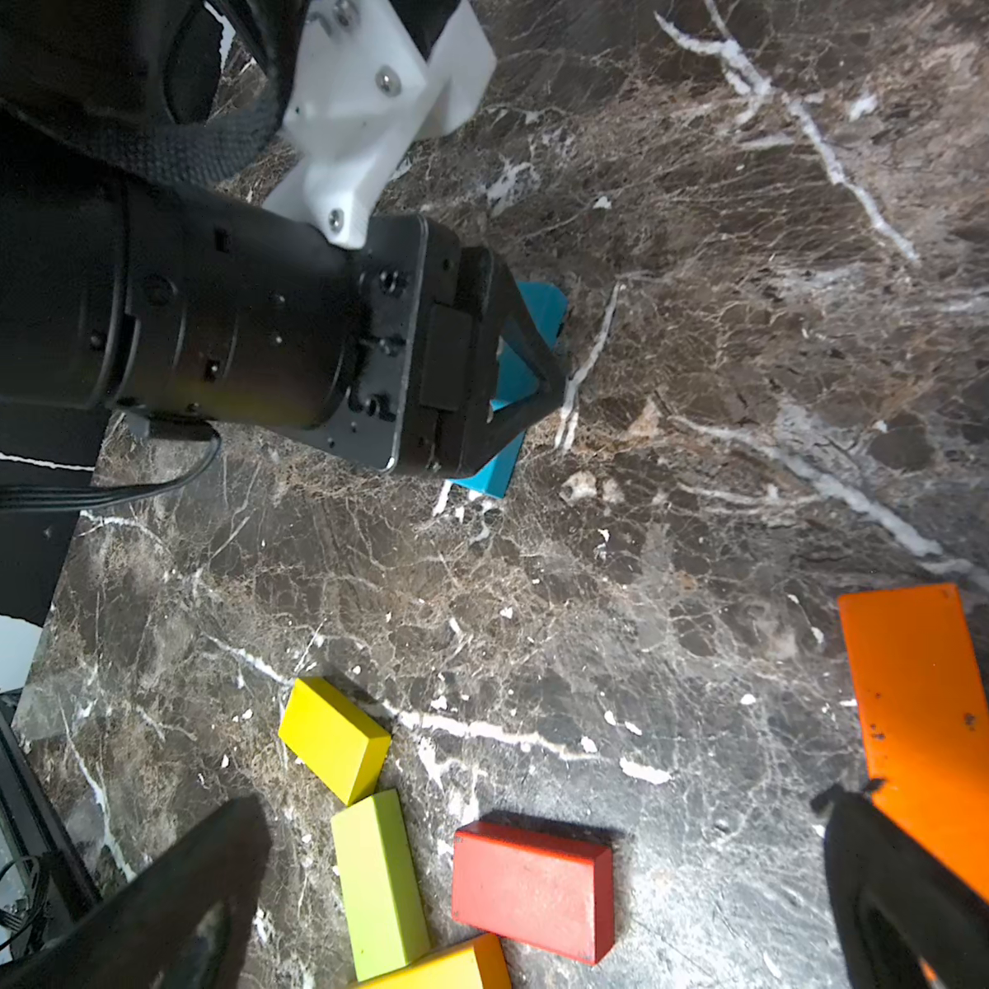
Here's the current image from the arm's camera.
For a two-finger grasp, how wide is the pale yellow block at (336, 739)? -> About 1.4 inches
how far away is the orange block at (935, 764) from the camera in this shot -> About 5.6 inches
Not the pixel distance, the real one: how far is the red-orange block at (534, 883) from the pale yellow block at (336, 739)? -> About 4.5 inches
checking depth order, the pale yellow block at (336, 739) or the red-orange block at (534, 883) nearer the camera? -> The red-orange block
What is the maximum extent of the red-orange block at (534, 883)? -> About 2.4 inches
